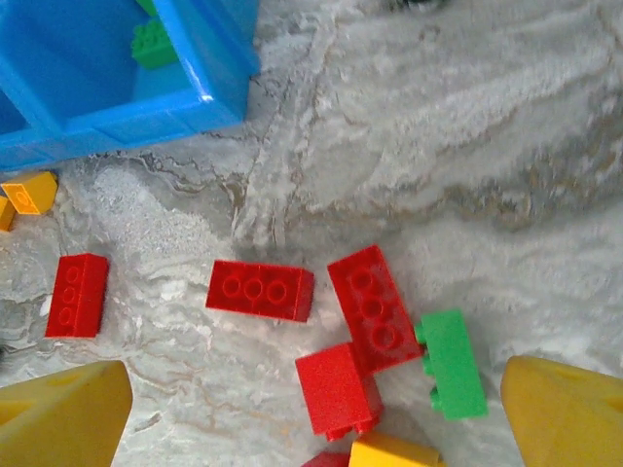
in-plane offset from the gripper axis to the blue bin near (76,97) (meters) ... left: 0.19; up: 0.04
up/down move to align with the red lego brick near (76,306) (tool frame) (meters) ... down: 0.10
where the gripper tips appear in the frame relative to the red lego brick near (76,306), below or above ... below
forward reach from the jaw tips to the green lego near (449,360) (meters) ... 0.06
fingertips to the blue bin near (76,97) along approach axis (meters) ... 0.25
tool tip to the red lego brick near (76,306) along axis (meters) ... 0.17
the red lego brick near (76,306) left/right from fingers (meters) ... left: 0.18
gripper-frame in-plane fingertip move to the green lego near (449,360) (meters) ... right: 0.06; down: 0.06
